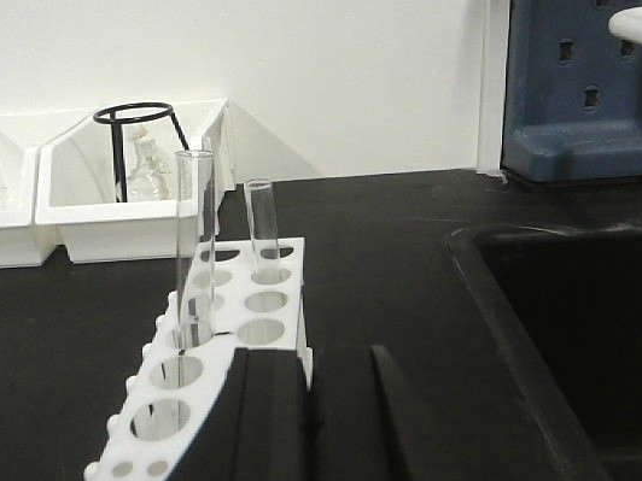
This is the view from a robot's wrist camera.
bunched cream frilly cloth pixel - not in this picture
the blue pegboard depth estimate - 0.688 m
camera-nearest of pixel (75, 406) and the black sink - pixel (75, 406)
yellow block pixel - not in this picture
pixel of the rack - (237, 321)
